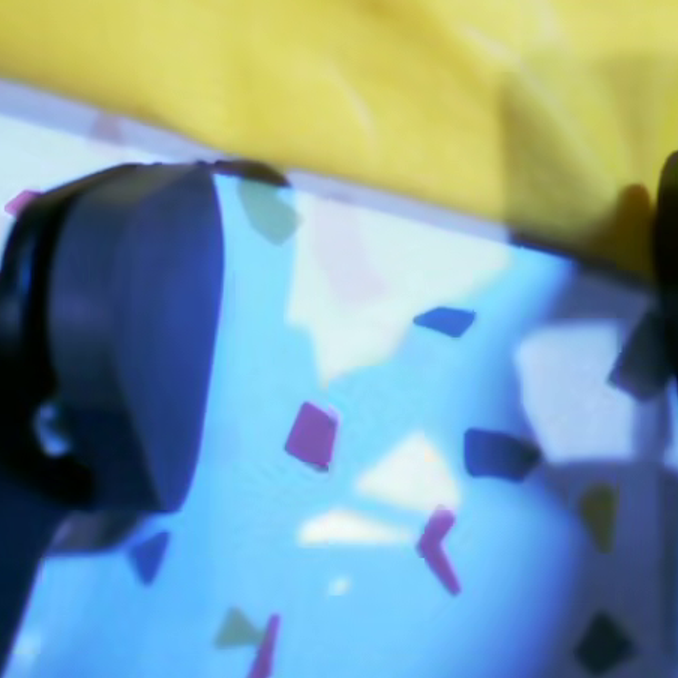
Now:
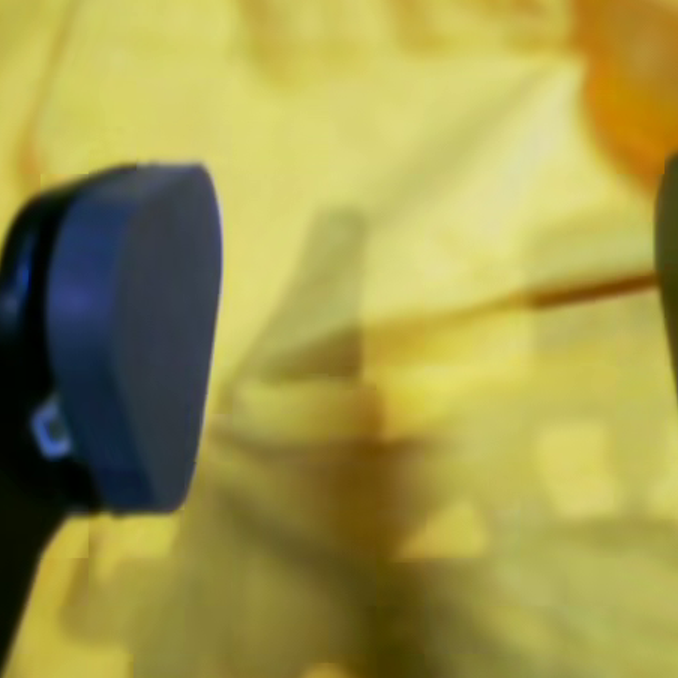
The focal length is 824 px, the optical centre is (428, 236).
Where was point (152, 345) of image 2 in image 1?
on the gripper
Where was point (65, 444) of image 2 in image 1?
on the gripper
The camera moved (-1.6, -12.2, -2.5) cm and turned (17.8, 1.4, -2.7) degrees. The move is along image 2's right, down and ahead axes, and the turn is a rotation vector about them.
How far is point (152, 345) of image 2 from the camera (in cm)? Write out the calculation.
In image 1: it moves with the camera, so can't triangulate
Estimated depth ≈ 8.7 cm
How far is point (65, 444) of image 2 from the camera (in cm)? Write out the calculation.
In image 1: it moves with the camera, so can't triangulate
Estimated depth ≈ 8.2 cm
